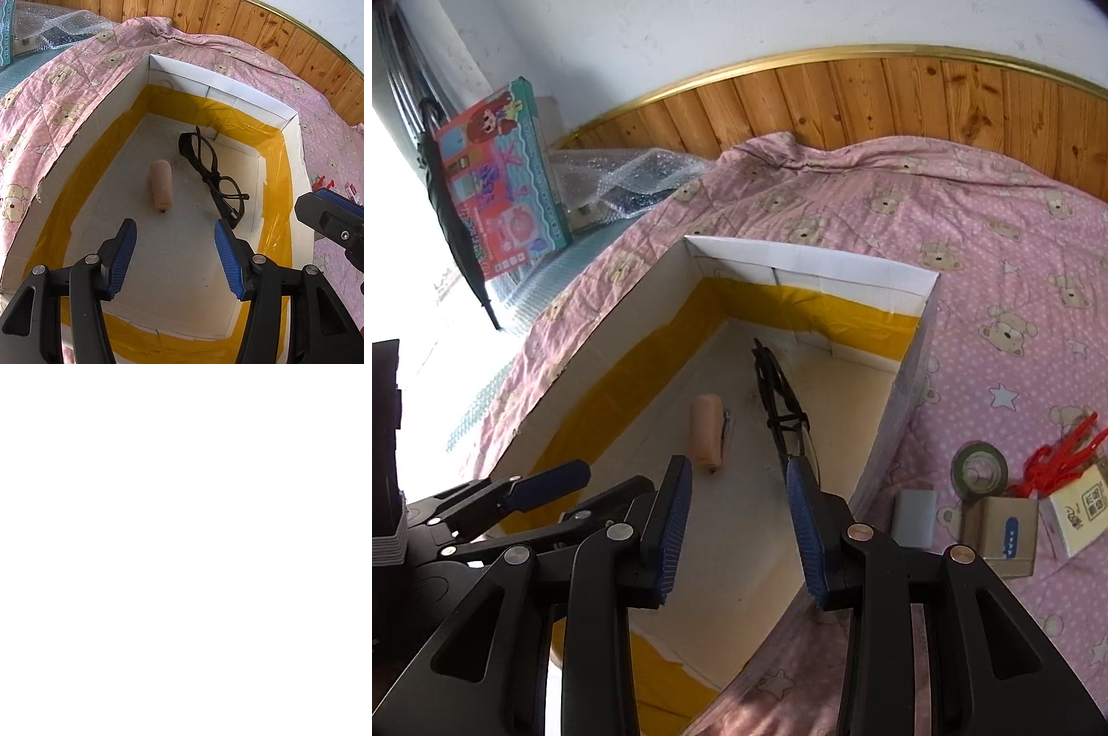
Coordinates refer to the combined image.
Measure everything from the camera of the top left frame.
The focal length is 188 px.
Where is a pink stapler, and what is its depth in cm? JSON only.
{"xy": [160, 186], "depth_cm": 22.3}
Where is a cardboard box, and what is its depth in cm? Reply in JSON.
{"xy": [254, 102], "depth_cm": 22.5}
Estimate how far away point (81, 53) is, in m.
0.345
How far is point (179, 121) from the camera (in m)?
0.300
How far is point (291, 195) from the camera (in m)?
0.182
